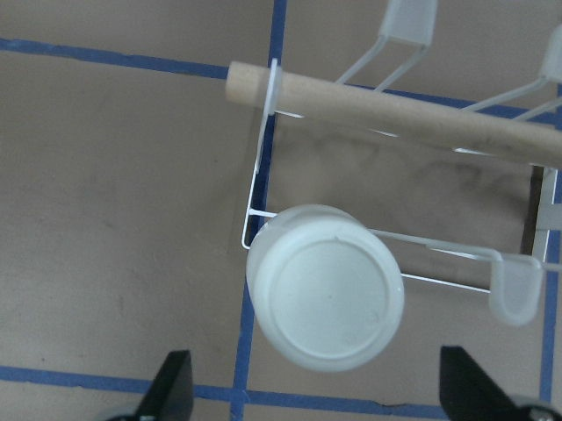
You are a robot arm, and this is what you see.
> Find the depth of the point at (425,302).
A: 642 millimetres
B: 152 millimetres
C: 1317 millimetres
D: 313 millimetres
D
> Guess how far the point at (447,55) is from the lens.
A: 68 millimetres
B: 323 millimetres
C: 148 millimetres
B
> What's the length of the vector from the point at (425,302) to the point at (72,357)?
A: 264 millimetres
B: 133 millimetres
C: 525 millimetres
A
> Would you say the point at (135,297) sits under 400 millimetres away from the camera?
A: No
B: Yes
B
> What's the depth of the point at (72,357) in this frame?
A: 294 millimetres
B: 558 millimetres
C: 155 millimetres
A
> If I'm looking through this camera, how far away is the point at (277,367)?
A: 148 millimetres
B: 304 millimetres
B
